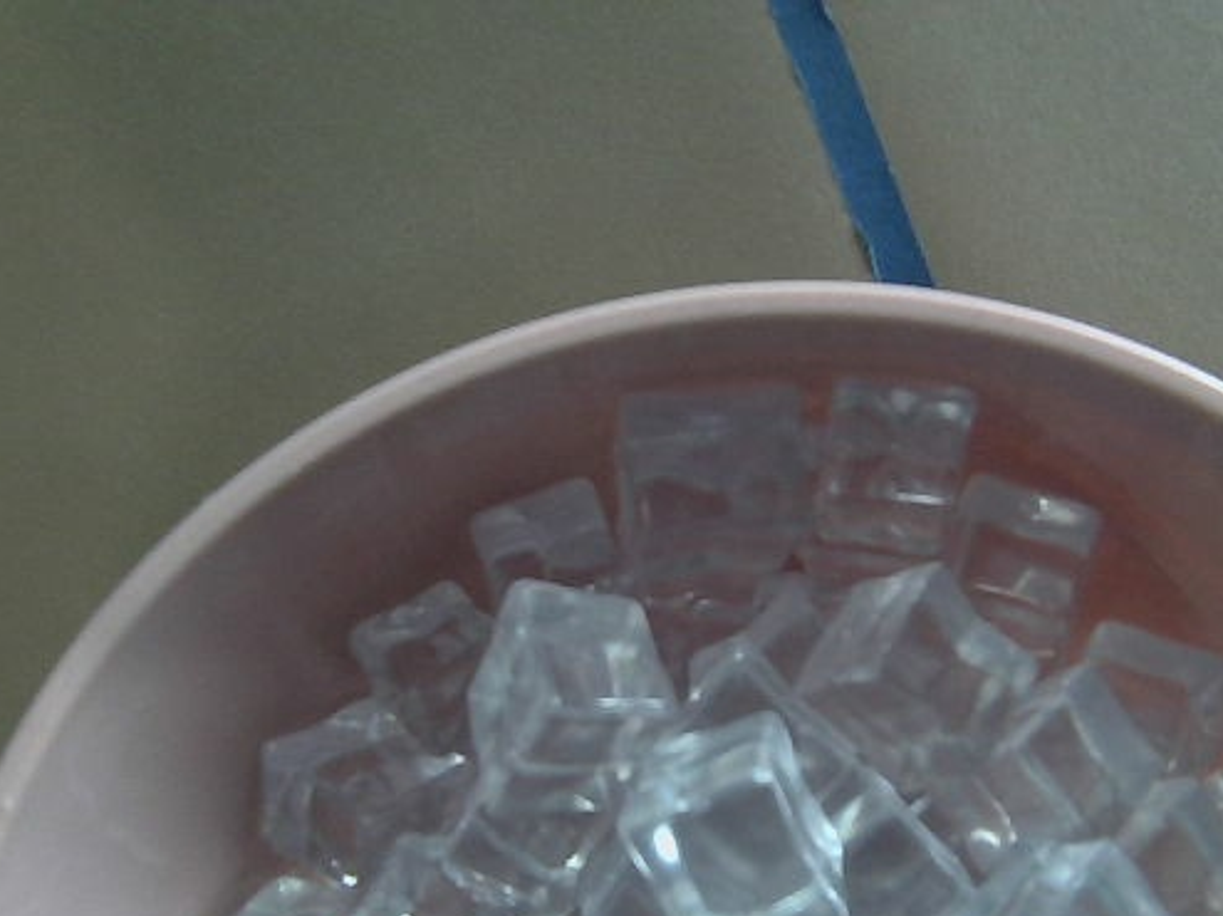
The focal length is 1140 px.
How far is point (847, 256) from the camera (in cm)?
21.5
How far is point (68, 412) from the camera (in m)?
0.217
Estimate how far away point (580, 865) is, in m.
0.169
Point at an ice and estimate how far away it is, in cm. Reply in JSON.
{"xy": [892, 464], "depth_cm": 14.9}
